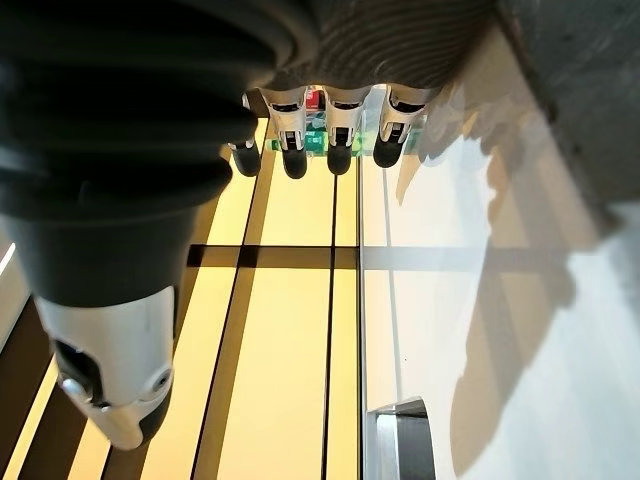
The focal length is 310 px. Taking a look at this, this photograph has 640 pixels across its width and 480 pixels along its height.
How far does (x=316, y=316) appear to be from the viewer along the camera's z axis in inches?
23.72

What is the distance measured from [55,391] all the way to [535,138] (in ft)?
2.489

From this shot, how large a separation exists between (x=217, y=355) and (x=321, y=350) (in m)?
0.192

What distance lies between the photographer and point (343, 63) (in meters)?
0.077

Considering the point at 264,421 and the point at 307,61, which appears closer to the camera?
the point at 307,61

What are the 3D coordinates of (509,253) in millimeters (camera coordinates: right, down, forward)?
(39, 0, 60)

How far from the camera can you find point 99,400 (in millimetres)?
70

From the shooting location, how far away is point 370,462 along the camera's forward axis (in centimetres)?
42.0

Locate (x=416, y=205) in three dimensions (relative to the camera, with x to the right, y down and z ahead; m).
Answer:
(0.043, -0.019, 0.123)

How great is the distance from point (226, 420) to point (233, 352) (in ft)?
0.361

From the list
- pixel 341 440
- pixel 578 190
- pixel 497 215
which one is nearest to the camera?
pixel 578 190

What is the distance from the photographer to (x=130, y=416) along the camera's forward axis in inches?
2.93

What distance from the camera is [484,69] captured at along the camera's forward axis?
78 millimetres

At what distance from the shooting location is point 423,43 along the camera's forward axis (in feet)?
0.244

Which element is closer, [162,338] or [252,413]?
[162,338]

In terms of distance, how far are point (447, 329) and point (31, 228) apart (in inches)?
3.73

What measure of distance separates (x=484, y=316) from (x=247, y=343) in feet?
1.854

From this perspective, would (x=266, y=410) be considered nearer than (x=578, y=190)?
No

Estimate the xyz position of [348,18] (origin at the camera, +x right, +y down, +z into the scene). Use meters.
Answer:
(0.009, -0.049, 0.066)

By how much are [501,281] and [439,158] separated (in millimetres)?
63

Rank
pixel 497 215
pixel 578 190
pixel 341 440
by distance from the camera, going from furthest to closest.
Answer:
pixel 341 440
pixel 497 215
pixel 578 190

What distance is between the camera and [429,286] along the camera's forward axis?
101mm

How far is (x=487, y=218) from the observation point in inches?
2.73
